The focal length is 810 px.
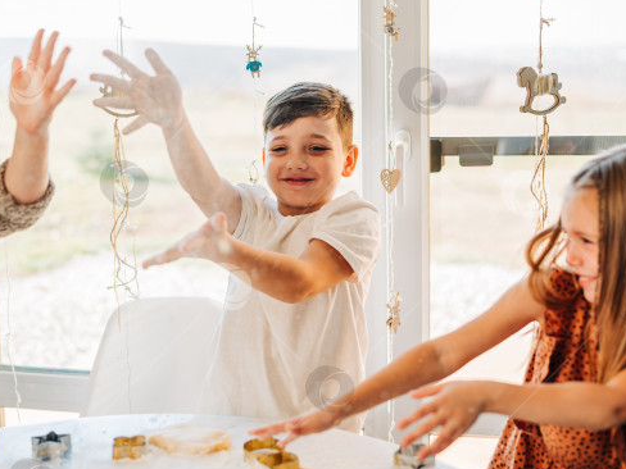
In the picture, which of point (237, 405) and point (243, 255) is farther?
point (237, 405)

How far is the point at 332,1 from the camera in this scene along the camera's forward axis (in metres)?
1.40

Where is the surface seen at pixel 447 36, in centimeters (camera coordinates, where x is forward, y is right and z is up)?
(143, 24, 35)

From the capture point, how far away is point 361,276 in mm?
1283

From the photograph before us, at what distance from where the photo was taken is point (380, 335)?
1.51 meters

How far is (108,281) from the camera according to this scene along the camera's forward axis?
1.44 m

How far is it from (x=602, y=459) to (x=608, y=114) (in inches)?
25.6

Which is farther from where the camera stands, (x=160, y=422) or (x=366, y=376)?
(x=366, y=376)

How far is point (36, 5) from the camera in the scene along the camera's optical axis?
130 cm

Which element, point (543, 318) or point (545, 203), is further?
point (545, 203)

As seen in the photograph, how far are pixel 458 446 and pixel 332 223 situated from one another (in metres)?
0.59

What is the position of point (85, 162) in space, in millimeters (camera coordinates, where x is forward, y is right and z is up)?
(1239, -350, 112)

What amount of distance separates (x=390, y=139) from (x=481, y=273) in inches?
11.3

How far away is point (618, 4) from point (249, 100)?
648 millimetres

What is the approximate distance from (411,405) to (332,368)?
0.81 feet

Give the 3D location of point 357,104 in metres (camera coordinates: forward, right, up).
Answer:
(1.46, 0.08, 0.24)

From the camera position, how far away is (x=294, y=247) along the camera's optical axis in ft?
4.24

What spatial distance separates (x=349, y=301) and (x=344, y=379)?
0.13 metres

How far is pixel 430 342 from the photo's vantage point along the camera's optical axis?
1085 mm

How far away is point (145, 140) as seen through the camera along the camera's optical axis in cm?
135

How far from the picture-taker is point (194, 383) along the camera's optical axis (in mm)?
1436
